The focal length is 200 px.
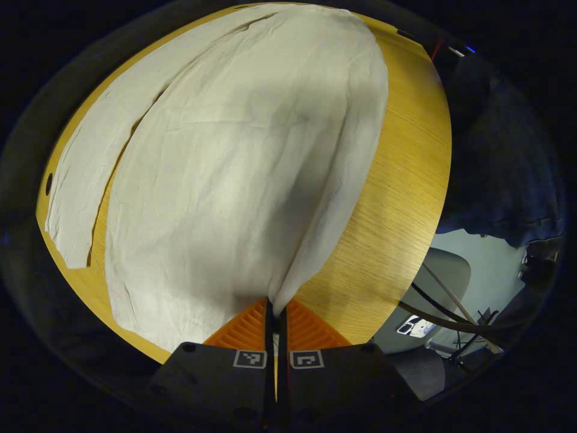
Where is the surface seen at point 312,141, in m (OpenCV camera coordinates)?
(0.016, -0.057, 0.120)

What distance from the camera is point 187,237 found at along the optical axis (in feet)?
0.404

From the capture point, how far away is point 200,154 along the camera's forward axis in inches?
4.85

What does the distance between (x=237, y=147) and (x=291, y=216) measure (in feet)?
0.217

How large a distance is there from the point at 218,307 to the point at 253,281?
40 mm

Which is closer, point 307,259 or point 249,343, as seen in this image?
point 249,343

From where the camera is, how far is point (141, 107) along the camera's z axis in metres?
0.125

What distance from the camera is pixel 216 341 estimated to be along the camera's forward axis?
72 mm

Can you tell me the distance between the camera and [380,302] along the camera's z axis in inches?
4.69

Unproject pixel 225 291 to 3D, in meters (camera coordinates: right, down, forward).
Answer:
(-0.045, 0.062, 0.124)

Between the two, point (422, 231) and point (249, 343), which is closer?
point (249, 343)

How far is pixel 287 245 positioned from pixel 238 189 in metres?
0.052

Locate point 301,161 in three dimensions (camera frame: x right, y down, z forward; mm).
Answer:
(9, -40, 120)

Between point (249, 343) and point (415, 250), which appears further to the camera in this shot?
point (415, 250)

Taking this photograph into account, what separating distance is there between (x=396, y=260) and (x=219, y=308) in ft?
0.451

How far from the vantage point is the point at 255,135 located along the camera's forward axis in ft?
0.399

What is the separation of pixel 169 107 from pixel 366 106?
0.170 meters

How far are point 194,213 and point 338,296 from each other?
120mm

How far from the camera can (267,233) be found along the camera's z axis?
0.399 feet

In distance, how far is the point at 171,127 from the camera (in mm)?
124

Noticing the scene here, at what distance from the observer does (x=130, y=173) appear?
12.5 centimetres
